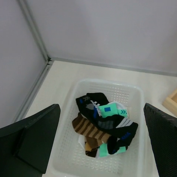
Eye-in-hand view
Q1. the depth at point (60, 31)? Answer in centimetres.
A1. Estimated at 67.5 centimetres.

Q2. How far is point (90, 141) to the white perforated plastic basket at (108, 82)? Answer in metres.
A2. roughly 0.227 metres

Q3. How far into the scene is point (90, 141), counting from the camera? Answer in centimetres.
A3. I'd say 49.5 centimetres.

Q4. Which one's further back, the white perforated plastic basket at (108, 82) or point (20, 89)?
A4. Point (20, 89) is farther.

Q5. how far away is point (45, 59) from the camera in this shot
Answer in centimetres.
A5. Point (45, 59) sits about 82.6 centimetres away.

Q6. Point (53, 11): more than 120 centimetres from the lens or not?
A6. No

